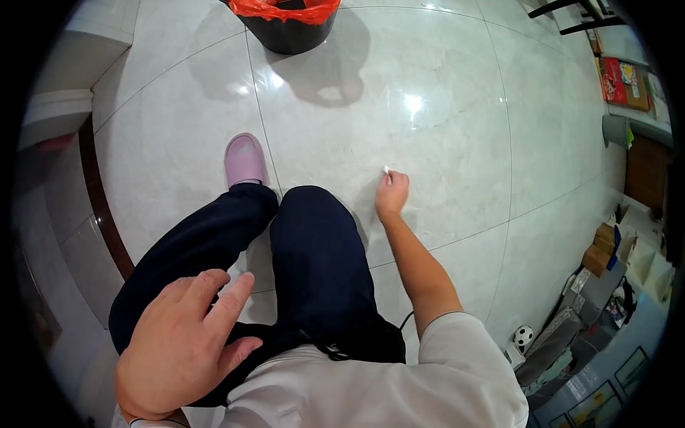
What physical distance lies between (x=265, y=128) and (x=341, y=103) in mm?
203

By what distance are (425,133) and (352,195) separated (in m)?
0.276

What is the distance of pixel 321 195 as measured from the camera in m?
0.424

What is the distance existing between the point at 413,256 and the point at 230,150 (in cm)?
50.3

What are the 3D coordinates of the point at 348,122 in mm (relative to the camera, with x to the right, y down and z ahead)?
(4, -226, 534)

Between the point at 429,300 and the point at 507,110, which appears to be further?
the point at 507,110

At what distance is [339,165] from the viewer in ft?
1.860

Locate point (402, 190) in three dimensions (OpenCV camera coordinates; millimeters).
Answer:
(134, -48, 522)

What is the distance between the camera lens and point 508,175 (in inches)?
25.34

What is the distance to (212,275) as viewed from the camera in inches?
6.33

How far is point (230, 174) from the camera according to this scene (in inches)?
19.69

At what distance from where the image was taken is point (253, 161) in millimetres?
500

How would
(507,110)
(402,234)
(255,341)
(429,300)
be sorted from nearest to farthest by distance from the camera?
(255,341) → (429,300) → (402,234) → (507,110)

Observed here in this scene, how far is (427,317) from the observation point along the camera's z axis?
1.096 feet

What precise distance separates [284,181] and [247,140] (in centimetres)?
14.7

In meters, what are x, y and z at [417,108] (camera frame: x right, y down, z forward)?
(0.195, -0.284, 0.536)

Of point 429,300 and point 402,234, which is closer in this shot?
point 429,300

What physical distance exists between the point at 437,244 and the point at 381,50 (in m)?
0.635

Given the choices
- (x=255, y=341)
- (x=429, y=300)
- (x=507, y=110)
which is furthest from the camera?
(x=507, y=110)

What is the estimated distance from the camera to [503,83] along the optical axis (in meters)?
0.521

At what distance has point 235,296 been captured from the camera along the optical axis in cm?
15.2

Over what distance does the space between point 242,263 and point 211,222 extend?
31.5 centimetres
